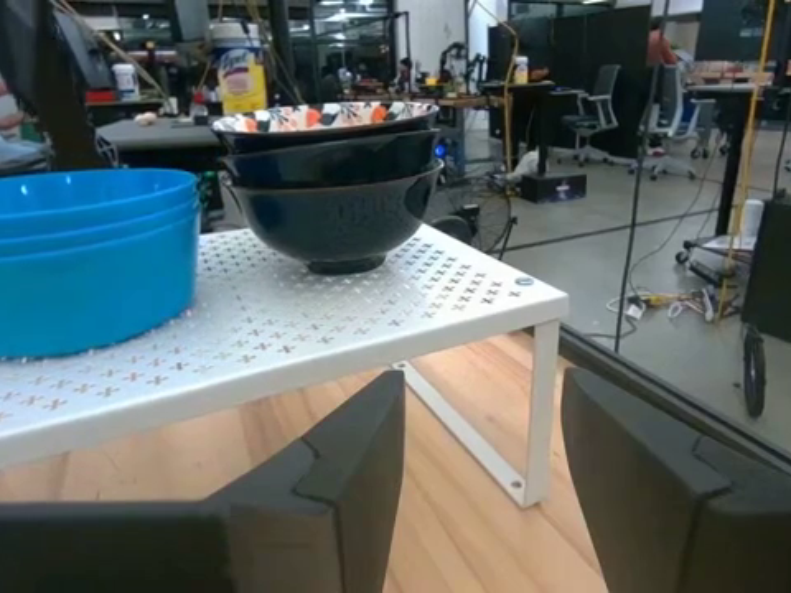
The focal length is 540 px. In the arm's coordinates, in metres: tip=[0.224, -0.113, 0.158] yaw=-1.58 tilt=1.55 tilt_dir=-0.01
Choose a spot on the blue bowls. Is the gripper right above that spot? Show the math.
Blue bowls: pixel (56, 247)
Spot straight below the gripper: (485, 567)
Offset right in the picture ≈ -0.158 m
Offset up in the picture ≈ 0.103 m
Picture right, in the arm's axes = (cos(yaw), sin(yaw)) = (cos(-1.58), sin(-1.58)) = (-0.009, -1.000)
Picture up, in the arm's axes = (-sin(yaw), cos(yaw)) = (1.000, -0.009)
Move = offset right * picture right + offset up * picture up = -0.158 * (-0.009, -1.000) + 0.103 * (1.000, -0.009) = (0.104, 0.157) m
New position = tip + move = (0.224, -0.113) + (0.104, 0.157) = (0.328, 0.044) m
Length of the move = sqrt(0.104^2 + 0.157^2) = 0.188 m
Lined up (within 0.02 m)? 0.188 >= 0.02, so no
